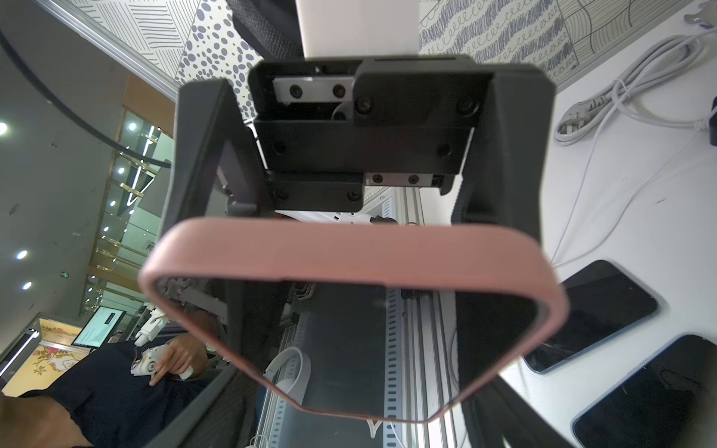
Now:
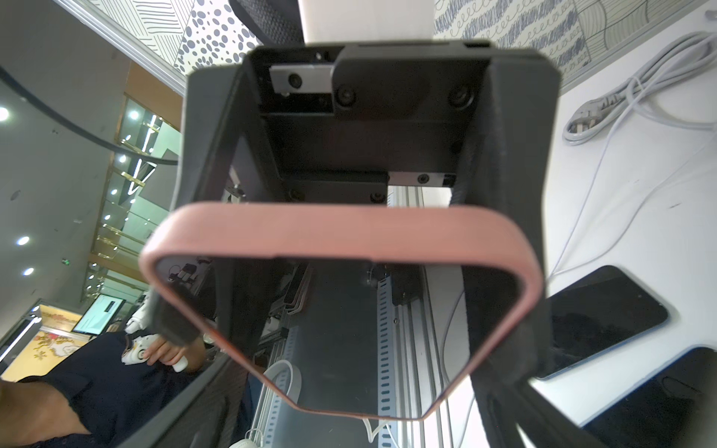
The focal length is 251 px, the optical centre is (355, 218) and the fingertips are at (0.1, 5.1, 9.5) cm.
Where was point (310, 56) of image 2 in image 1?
[309, 70]
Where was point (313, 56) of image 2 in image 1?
[312, 69]
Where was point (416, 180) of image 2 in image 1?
[407, 181]
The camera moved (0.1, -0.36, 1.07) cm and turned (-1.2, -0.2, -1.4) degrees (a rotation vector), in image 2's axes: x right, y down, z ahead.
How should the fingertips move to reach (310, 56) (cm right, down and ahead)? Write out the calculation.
In image 1: (309, 70)
Lens distortion: small
With the camera's turn undone = (309, 70) rotated by (1.2, 0.2, 1.4) degrees = (313, 62)
Parallax in y = 62 - 56 = 6 px, too small to triangulate
Depth by eye ~ 9.5 cm
Right of the camera ~ -1.7 cm
Down from the camera ~ -5.7 cm
From the fingertips = (right, down, depth) - fingertips = (-1.7, -5.7, 9.5) - (0.1, 5.1, 9.5) = (-1.8, -10.8, 0.0) cm
Between the fingers? no
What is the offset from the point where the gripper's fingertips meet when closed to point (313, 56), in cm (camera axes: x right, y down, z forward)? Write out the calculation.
In image 1: (312, 69)
Lens distortion: small
With the camera's turn undone = (312, 69) rotated by (1.2, 0.2, 1.4) degrees = (316, 61)
Parallax in y = 61 - 56 = 5 px, too small to triangulate
Depth by eye ~ 9.5 cm
Right of the camera ~ -1.6 cm
Down from the camera ~ -5.7 cm
From the fingertips = (right, down, depth) - fingertips = (-1.6, -5.7, 9.5) - (0.1, 5.1, 9.5) = (-1.7, -10.8, 0.0) cm
Between the fingers? no
